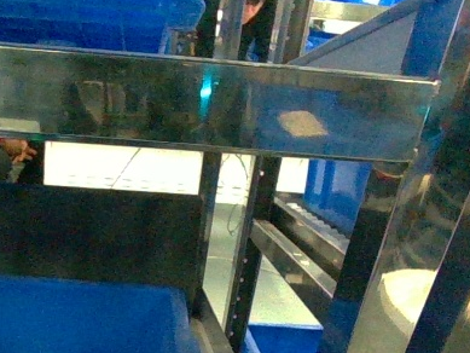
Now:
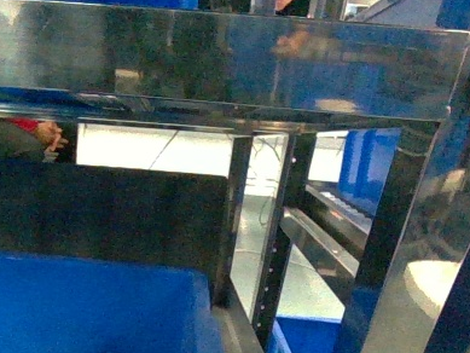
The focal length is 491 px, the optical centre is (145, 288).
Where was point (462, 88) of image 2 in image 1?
[428, 131]
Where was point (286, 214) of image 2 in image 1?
[256, 225]
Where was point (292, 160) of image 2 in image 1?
[261, 173]
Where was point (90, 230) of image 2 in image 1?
[67, 250]
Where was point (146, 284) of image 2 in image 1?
[125, 303]
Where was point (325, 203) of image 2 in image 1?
[292, 215]
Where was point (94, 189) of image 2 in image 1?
[71, 210]
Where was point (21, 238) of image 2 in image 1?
out of view
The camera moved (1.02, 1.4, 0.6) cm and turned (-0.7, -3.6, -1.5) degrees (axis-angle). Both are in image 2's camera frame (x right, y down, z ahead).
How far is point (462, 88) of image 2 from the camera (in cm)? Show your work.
In image 1: (428, 131)
Lens distortion: small
With the camera's turn undone = (428, 131) rotated by (0.7, 3.6, 1.5) degrees = (476, 126)
Shift in y = 126 - 88 = 38 px
Pixels from centre = 126 - 288 = -162 px
Depth = (focal length · move down - pixels from centre · move ahead) / shift = (491 · 1.4 - (-162) · 0.6) / 38 = (687.4 - (-97.2)) / 38 = 784.6 / 38 = 20.6 cm
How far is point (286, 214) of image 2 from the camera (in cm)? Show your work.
In image 1: (256, 225)
Lens distortion: small
With the camera's turn undone = (256, 225) rotated by (0.7, 3.6, 1.5) degrees = (291, 221)
Shift in y = 221 - 214 = 7 px, too small to triangulate
Estimated depth ≈ 87.3 cm
